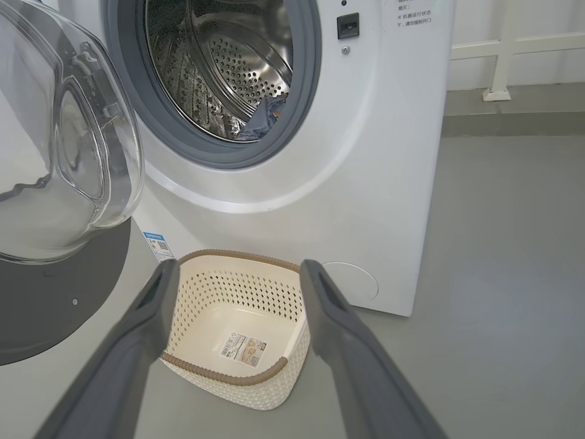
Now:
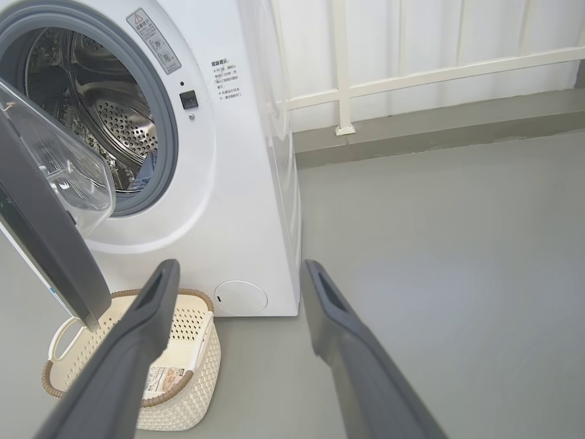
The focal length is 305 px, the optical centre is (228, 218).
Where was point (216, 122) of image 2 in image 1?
[381, 57]
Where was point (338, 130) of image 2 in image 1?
[487, 95]
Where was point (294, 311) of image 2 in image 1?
[408, 311]
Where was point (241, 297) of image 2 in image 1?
[347, 280]
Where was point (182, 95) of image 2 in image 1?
[340, 19]
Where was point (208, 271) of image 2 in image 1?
[316, 244]
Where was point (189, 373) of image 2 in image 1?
[284, 360]
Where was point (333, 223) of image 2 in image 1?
[466, 211]
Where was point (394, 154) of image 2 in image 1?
[558, 135]
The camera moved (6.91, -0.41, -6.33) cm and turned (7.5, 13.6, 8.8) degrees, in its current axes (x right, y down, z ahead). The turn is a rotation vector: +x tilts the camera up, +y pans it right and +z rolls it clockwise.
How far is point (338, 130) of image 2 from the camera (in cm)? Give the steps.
Match in image 1: (487, 95)
Lens distortion: too large to triangulate
Depth by eye ~ 115.7 cm
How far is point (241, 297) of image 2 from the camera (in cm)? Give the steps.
Match in image 1: (347, 280)
Lens distortion: small
Corrected for the turn = (347, 280) rotated by (-7.5, -13.6, -8.8) degrees = (282, 304)
Parallax in x = 282 - 241 = 41 px
Pixels from centre = 282 - 228 = 54 px
Depth = (focal length * move right - pixels from centre * move ahead) / parallax = (305 * 6.91 - 54 * (-6.33)) / 41 = (2107.55 - (-341.82)) / 41 = 2449.37 / 41 = 59.7 cm
